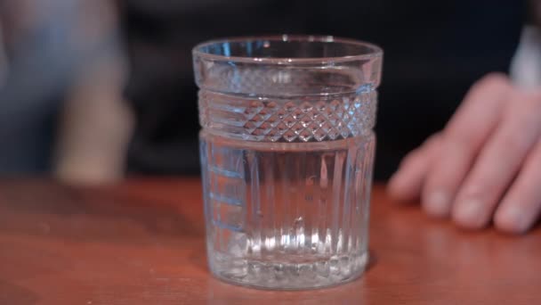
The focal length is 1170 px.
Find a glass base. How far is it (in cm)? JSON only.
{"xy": [288, 272], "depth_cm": 51.9}
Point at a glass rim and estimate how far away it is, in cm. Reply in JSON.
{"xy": [288, 60], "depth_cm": 50.6}
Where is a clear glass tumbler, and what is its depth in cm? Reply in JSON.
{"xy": [287, 157], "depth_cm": 52.0}
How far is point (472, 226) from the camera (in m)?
0.608
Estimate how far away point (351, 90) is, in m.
0.527
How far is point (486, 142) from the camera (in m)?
0.641
